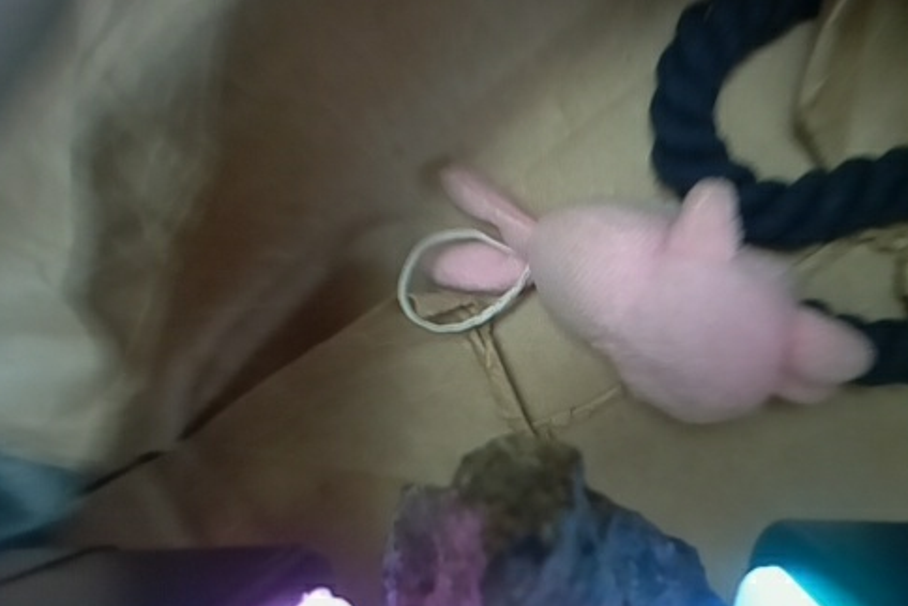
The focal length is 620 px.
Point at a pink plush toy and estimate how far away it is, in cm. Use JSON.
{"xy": [668, 291], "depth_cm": 12.7}
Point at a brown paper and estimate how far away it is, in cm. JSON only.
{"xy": [226, 192], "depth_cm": 13.6}
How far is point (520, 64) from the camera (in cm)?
15.0
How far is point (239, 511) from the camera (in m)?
0.179
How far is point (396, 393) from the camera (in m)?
0.170
